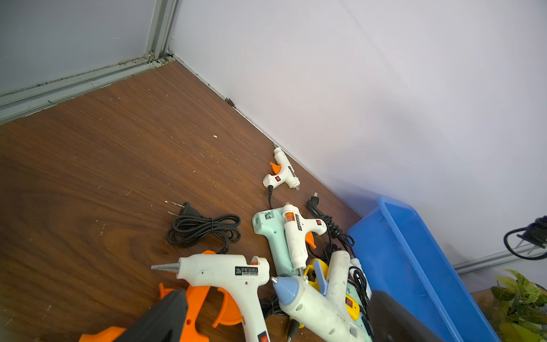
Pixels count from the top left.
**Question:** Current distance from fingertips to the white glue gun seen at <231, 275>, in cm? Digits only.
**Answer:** 12.6

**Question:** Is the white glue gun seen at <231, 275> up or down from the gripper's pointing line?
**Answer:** down

